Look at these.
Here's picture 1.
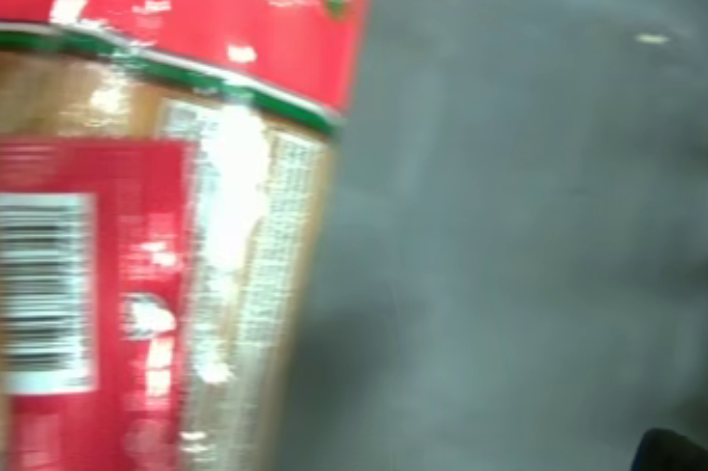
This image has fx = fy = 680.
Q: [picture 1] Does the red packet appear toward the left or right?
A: Left
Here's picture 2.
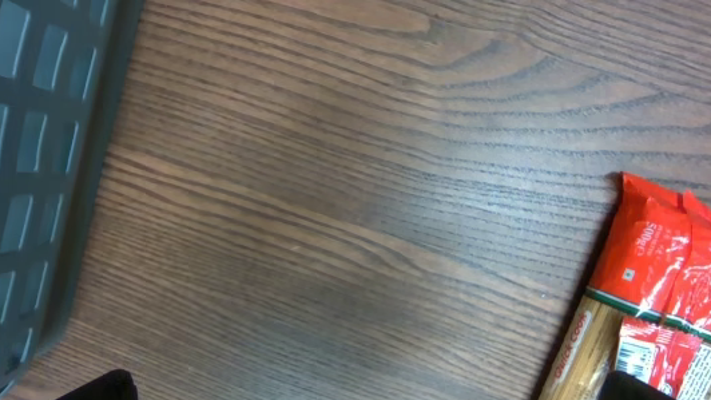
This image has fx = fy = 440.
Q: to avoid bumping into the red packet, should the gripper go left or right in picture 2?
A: Left
